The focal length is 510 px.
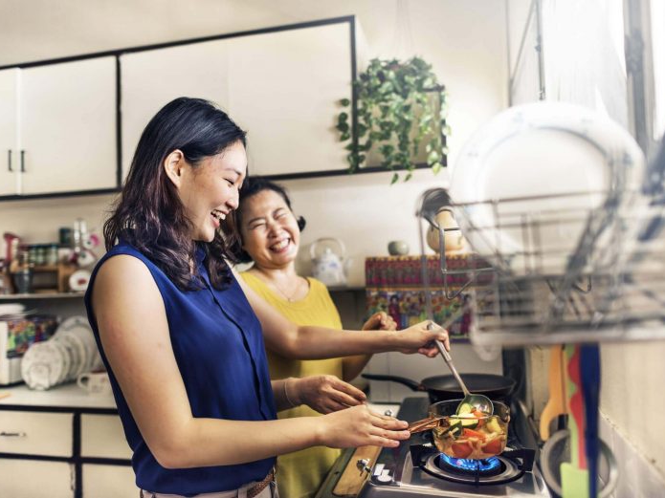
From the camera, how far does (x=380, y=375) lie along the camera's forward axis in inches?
83.8

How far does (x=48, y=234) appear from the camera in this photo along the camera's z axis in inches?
108

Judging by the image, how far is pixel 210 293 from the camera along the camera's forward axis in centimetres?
113

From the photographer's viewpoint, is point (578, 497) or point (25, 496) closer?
point (578, 497)

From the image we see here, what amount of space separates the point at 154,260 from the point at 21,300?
218cm

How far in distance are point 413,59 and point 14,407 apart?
216cm

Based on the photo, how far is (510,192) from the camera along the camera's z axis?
1.64 feet

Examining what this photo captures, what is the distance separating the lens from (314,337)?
1.42 meters

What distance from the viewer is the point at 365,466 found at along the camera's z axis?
1083mm

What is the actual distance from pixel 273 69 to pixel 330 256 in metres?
0.82

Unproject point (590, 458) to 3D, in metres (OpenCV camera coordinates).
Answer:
(0.25, 0.20, 0.48)

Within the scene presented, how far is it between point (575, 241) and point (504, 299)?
76mm

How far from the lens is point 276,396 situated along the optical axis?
1274mm

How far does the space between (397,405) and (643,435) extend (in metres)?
1.26

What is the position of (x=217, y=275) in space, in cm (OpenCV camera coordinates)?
(-27, 6, 121)

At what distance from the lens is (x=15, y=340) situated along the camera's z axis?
2.40m

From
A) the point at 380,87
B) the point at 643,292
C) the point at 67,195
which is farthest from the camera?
the point at 67,195

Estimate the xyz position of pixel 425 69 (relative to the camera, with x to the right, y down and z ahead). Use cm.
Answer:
(37, -72, 202)

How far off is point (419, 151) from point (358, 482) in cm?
146

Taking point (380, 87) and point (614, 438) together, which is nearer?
point (614, 438)

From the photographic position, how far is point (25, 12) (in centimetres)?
287

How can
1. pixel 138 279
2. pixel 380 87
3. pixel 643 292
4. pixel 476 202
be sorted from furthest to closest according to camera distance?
pixel 380 87 → pixel 138 279 → pixel 476 202 → pixel 643 292

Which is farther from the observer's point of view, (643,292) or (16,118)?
(16,118)
